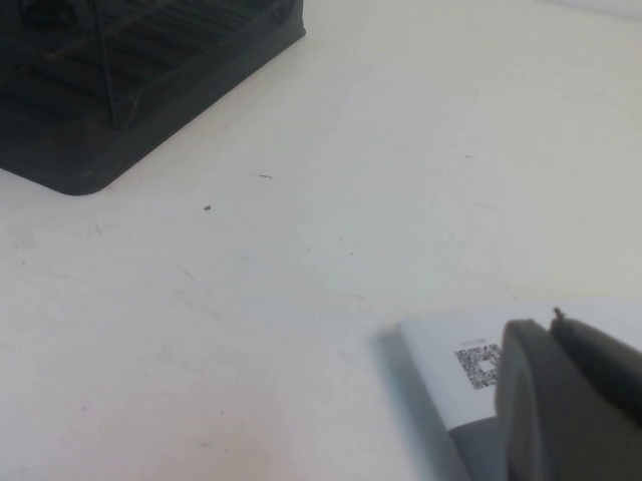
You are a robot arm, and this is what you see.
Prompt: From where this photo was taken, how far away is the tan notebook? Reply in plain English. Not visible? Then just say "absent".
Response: absent

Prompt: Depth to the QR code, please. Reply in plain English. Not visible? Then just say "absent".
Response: The depth of the QR code is 252 mm.

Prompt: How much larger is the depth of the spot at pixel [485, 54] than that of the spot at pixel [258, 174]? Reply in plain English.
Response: Measured from the camera, the spot at pixel [485, 54] sits behind the spot at pixel [258, 174] by 183 mm.

